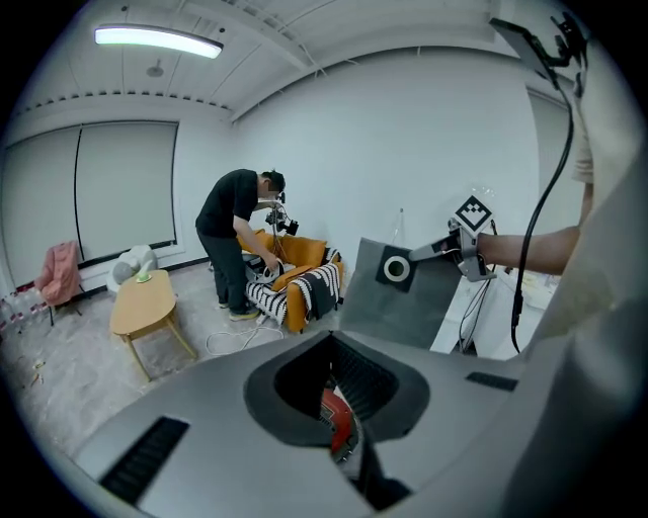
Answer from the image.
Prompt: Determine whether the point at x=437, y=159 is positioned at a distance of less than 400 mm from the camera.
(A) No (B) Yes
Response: A

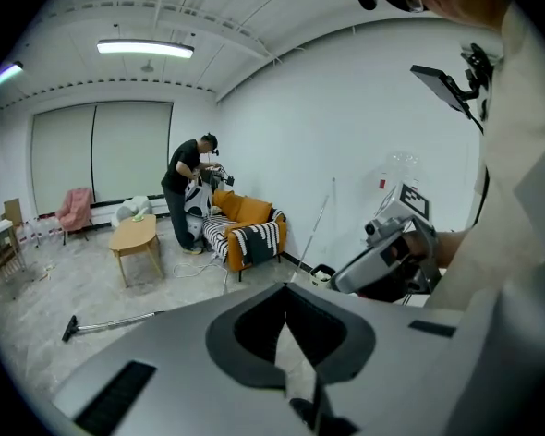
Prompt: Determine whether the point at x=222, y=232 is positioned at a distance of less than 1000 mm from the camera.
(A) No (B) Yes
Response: A

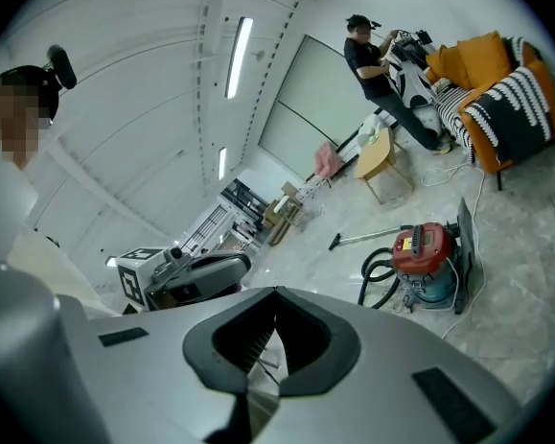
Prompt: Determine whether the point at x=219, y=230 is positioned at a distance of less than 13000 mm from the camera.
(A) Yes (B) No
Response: A

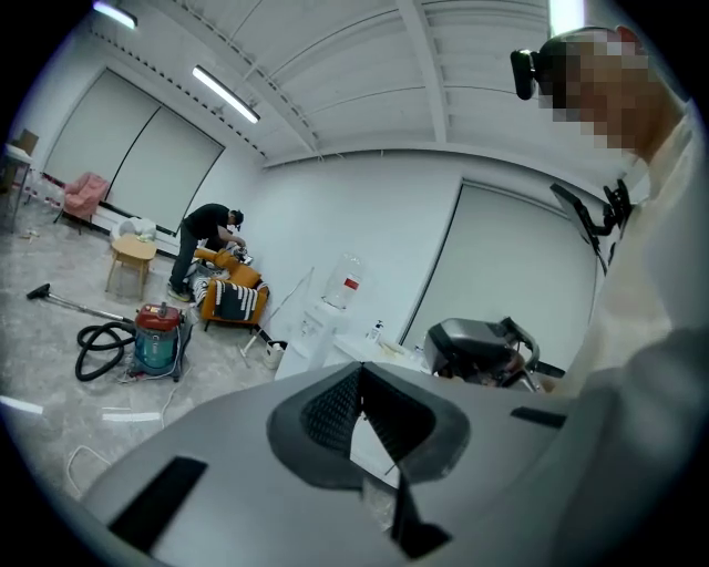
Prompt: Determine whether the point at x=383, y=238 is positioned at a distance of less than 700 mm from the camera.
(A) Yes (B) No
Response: B

